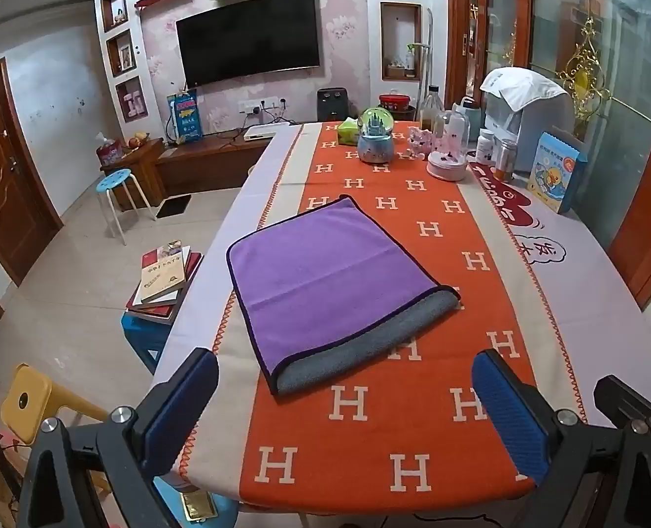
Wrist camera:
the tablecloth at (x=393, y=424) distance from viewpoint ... 31.6 centimetres
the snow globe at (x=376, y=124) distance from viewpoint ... 74.3 centimetres
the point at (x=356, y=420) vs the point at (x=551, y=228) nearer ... the point at (x=356, y=420)
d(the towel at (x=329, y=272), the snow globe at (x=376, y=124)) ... 47.2 centimetres
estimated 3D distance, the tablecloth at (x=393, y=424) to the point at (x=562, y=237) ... 55.7 centimetres
